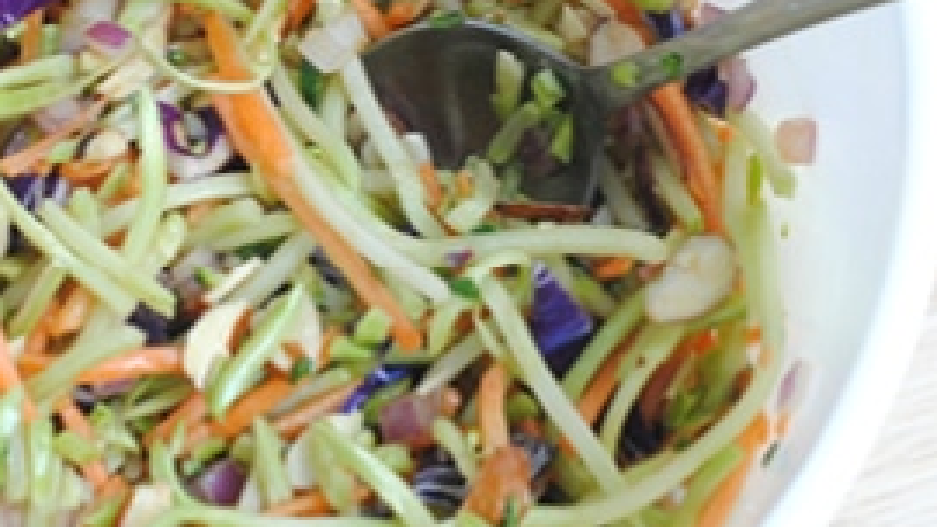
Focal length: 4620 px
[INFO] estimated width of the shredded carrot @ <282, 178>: 4 mm
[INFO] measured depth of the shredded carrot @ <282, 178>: 628 mm
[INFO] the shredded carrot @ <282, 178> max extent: 54 mm
